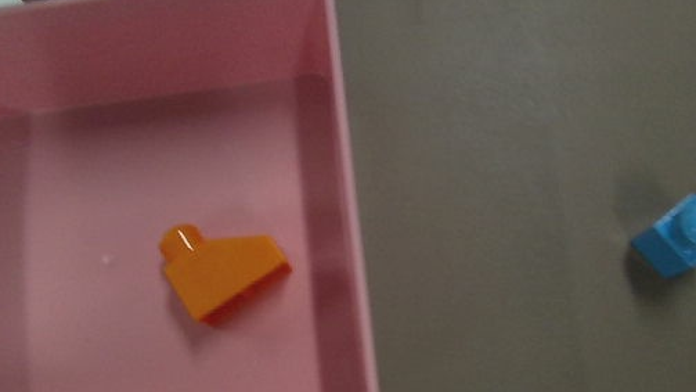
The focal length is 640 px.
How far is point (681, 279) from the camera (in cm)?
39.3
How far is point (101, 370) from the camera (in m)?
0.396
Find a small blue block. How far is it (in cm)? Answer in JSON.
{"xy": [695, 226], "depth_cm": 34.3}
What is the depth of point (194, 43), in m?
0.380
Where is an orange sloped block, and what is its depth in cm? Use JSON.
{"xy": [213, 274], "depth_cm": 36.9}
